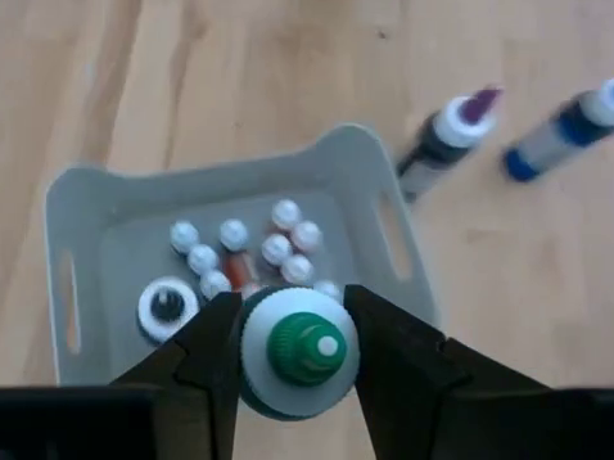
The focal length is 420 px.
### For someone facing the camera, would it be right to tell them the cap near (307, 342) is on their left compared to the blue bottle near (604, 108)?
no

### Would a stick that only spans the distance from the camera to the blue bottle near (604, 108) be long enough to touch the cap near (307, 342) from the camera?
yes

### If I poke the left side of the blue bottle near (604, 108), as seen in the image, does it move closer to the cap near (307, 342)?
no

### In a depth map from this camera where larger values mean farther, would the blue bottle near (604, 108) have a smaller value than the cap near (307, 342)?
no

